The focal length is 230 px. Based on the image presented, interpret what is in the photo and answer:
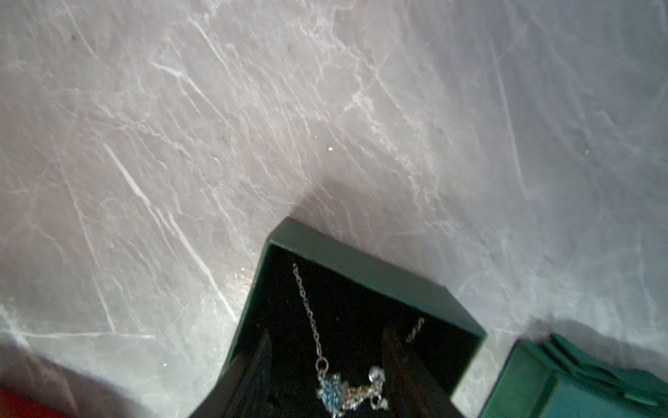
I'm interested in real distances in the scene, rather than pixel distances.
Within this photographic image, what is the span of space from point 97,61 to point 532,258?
0.216 metres

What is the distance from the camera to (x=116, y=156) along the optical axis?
0.108 metres

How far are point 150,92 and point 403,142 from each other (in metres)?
0.115

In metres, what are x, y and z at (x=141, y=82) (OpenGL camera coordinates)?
(-0.083, 0.050, -0.104)

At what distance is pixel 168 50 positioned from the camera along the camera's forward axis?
0.102 metres

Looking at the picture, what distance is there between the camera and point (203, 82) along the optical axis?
104 mm

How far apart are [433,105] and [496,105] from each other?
2.8 centimetres

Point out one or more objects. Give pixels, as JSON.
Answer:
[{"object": "silver chain necklace", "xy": [334, 388]}]

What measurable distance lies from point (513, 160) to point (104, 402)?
0.235 m

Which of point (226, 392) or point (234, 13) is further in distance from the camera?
point (234, 13)

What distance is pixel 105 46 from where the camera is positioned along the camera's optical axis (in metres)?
0.102

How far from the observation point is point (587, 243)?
0.362 feet

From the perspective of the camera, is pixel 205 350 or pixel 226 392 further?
pixel 205 350

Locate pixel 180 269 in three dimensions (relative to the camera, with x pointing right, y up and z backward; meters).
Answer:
(-0.072, -0.030, -0.115)

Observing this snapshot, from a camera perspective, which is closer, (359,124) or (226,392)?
(226,392)

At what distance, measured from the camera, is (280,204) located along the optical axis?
110mm

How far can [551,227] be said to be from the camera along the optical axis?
0.110m

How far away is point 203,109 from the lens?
10.5cm
